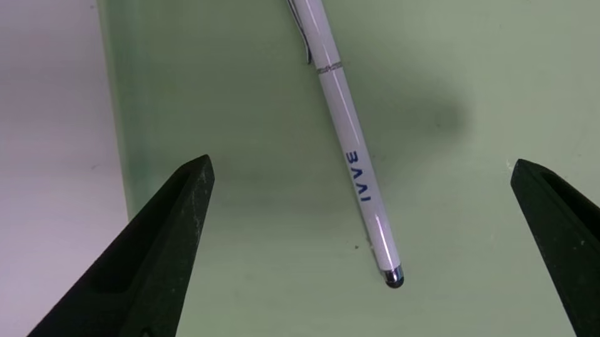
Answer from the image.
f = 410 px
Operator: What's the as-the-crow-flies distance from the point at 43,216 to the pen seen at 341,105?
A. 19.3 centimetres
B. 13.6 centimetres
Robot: B
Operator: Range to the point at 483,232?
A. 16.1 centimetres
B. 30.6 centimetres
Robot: A
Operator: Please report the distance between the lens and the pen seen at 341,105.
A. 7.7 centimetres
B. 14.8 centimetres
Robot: B
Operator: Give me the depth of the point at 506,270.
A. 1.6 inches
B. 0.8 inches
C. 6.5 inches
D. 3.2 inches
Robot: C
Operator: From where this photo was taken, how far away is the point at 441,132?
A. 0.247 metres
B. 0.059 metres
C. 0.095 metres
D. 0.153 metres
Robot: D
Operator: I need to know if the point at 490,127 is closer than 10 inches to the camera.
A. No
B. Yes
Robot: B
